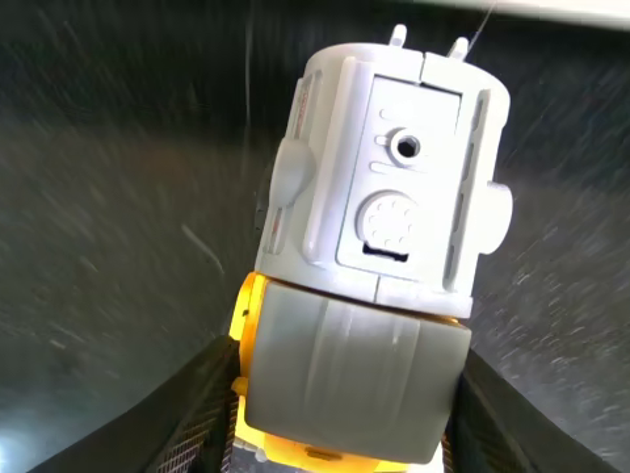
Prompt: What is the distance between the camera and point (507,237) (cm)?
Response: About 18.8 cm

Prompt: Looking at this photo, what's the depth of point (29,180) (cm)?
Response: About 18.2 cm

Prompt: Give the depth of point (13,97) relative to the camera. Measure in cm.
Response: About 18.7 cm

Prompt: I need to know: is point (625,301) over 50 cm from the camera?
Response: No

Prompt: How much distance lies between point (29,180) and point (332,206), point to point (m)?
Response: About 0.163 m

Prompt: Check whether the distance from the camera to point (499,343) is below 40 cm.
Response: Yes

